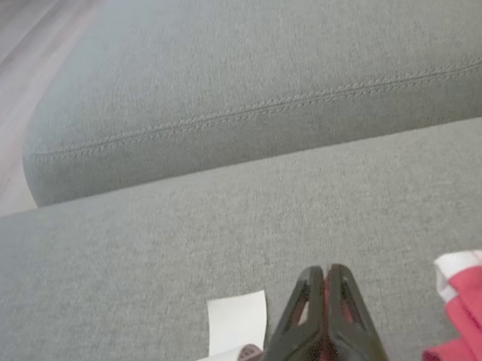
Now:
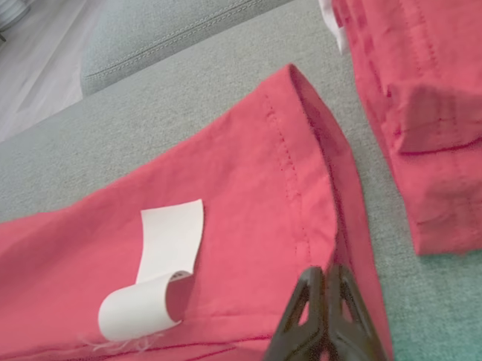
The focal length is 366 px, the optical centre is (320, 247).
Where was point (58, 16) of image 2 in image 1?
[24, 9]
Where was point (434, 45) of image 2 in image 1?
out of view
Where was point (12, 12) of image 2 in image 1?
out of view
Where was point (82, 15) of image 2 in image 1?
[51, 14]
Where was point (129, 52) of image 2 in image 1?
[90, 138]
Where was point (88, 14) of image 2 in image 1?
[58, 14]
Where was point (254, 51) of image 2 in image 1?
[271, 284]
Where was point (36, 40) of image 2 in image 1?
out of view
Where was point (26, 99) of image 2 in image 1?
out of view
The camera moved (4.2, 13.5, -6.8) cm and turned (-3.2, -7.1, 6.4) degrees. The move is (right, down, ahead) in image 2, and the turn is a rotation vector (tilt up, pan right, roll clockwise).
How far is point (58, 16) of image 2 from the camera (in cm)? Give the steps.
In image 1: (24, 9)
Lens distortion: too large to triangulate
Depth by eye ≈ 205.2 cm
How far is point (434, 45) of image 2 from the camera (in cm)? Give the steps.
In image 1: out of view, so can't triangulate
Depth by eye ≈ 10.6 cm
